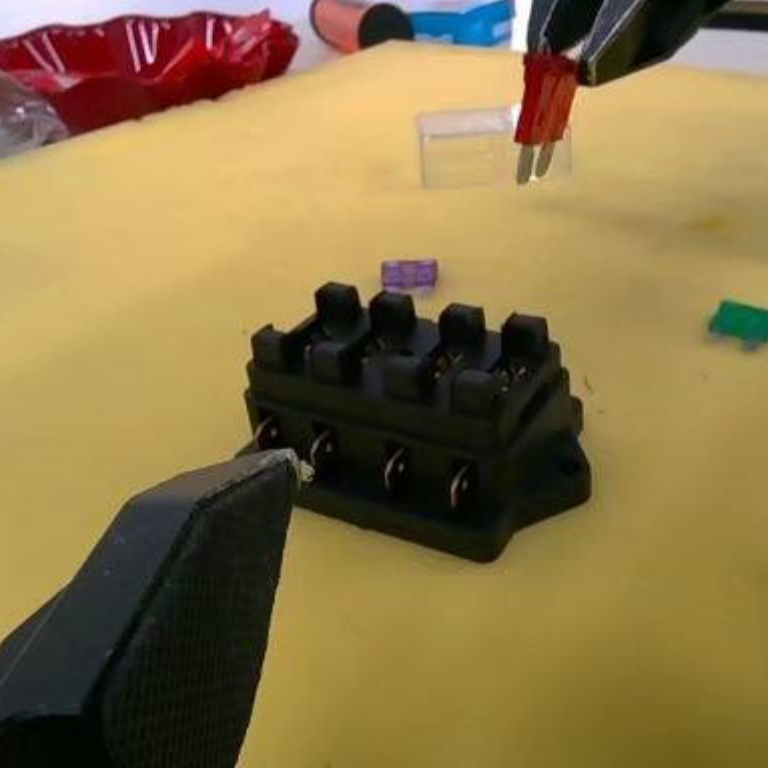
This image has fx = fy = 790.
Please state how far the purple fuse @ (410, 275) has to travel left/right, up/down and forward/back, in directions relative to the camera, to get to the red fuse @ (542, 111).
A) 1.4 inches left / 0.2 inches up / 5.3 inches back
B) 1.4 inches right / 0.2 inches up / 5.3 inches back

B)

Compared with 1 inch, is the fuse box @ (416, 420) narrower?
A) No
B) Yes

A)

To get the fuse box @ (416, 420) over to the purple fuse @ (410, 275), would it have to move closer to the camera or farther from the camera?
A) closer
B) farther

B)

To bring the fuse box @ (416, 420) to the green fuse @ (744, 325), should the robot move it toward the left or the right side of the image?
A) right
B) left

A)

